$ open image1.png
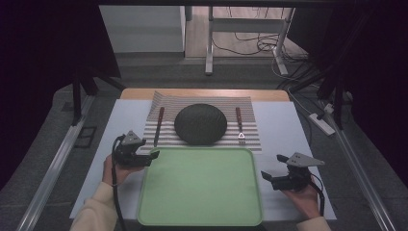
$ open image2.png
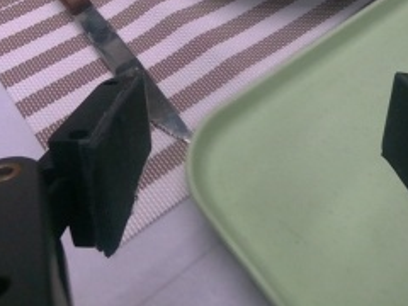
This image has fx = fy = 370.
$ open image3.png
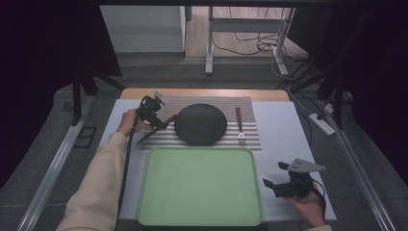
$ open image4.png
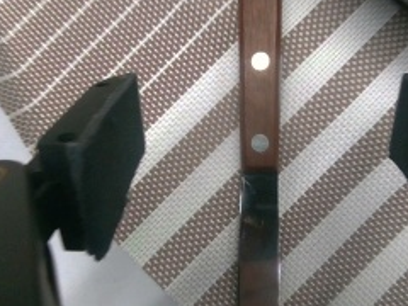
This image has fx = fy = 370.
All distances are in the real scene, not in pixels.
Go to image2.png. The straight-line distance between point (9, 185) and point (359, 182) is 13.0 cm.
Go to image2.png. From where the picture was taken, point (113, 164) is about 8.8 cm away.
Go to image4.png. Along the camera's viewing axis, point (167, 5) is 13.5 cm out.
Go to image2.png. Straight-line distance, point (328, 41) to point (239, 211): 9.7 cm.
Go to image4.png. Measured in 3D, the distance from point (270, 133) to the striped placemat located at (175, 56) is 4.5 cm.
